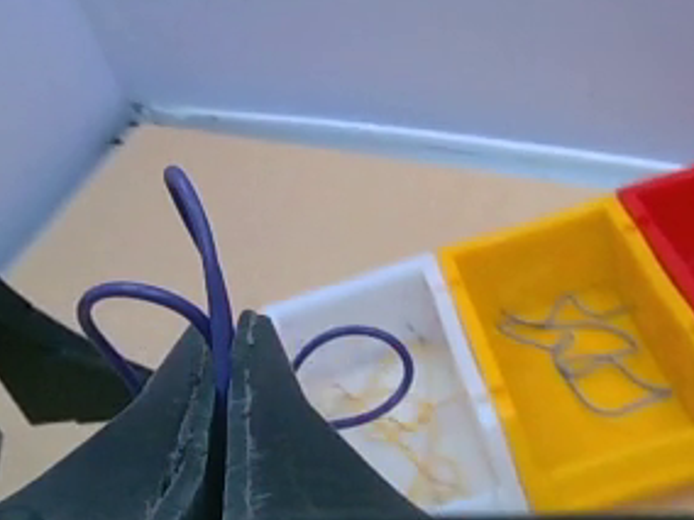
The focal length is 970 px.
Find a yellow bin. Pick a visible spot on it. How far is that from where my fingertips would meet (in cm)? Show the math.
Where the fingertips would meet: pixel (232, 339), depth ≈ 14.9 cm
Yellow bin: pixel (599, 367), depth ≈ 60.3 cm
Forward = object depth - fingertip depth = 60.3 - 14.9 = 45.4 cm
Right of the fingertips ≈ 21.4 cm
Down from the fingertips ≈ 7.7 cm
Total distance = sqrt(forward^2 + right^2 + down^2) = sqrt(45.4^2 + 21.4^2 + 7.7^2) = 50.8 cm
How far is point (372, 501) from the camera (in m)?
0.077
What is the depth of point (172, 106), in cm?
100.2
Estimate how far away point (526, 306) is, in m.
0.648
